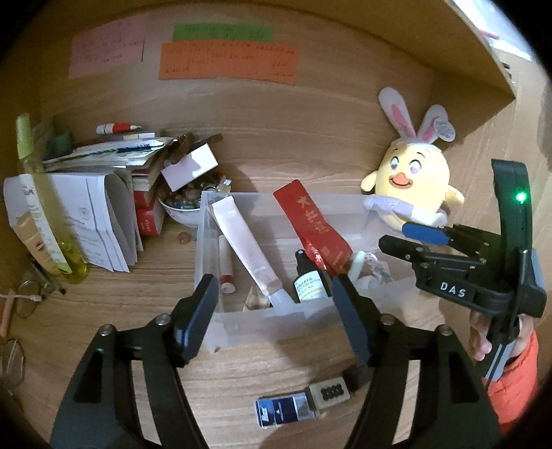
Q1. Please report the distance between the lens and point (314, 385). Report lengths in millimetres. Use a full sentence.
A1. Relative to the camera, point (314, 385) sits at a depth of 137 mm.

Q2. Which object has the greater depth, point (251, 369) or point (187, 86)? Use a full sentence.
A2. Checking point (251, 369) against point (187, 86), the farther from the camera turns out to be point (187, 86).

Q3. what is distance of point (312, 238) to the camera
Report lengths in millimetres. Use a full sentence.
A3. From the viewpoint of this photo, point (312, 238) is 247 mm away.

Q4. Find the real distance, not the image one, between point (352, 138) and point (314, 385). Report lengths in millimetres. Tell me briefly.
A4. Going straight from point (352, 138) to point (314, 385) covers 396 mm.

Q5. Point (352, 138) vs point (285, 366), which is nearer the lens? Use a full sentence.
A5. In this photo, of point (352, 138) and point (285, 366), the one closer to the camera is point (285, 366).

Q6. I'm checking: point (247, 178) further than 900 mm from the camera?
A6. no

